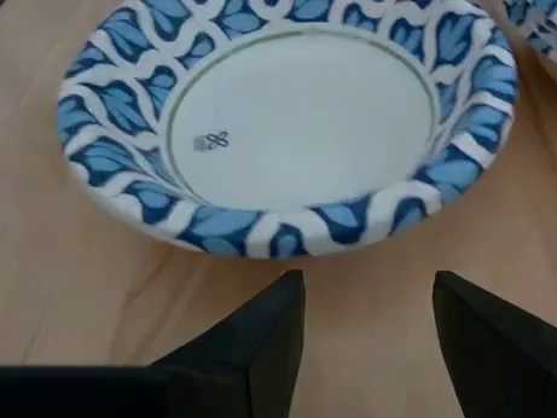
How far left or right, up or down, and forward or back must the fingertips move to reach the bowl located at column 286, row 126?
3.2 centimetres to the left; 3.1 centimetres up; 9.7 centimetres forward

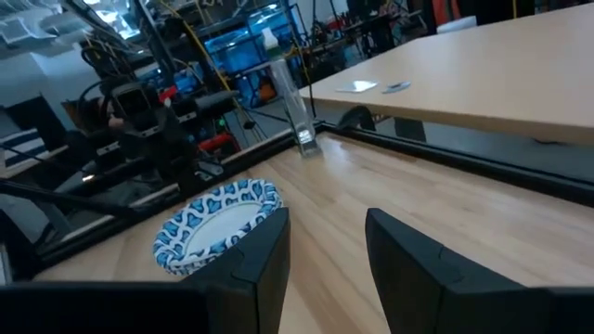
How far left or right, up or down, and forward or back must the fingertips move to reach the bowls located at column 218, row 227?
13.3 centimetres to the left; 19.1 centimetres down; 30.3 centimetres forward

